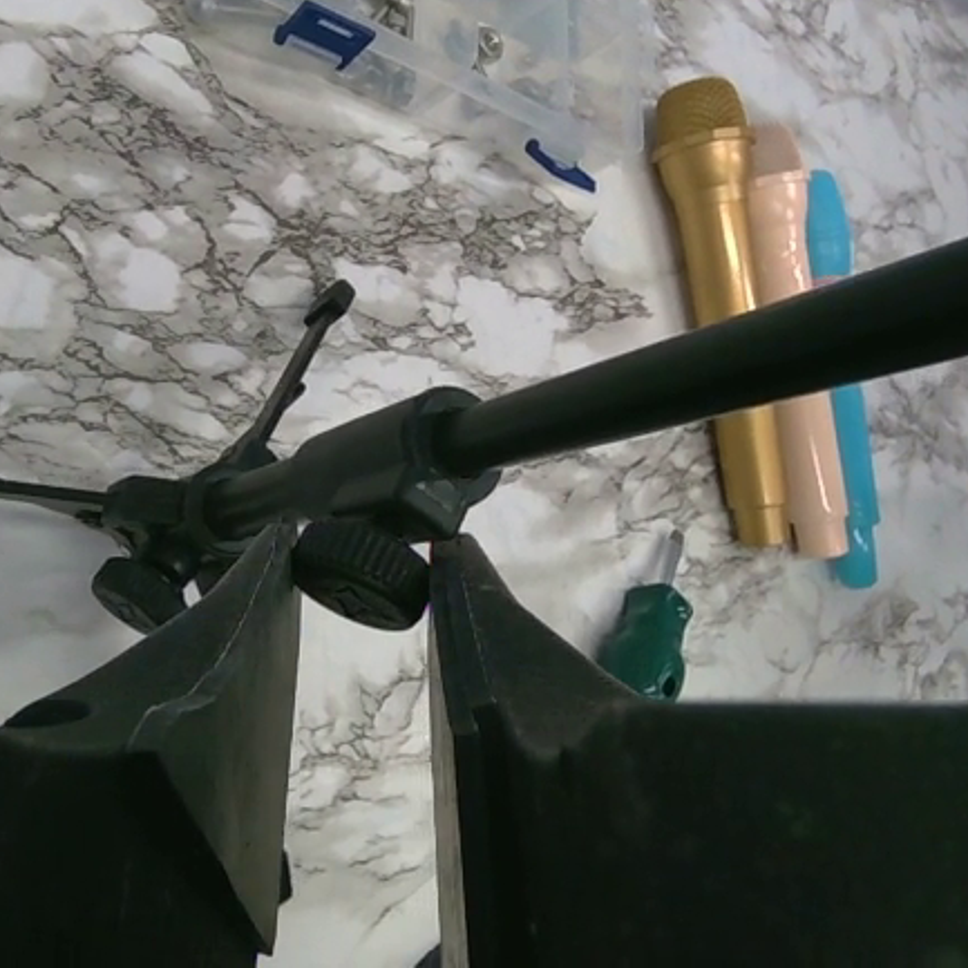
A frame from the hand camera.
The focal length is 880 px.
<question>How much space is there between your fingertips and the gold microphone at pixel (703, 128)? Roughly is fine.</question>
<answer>Something like 353 mm.</answer>
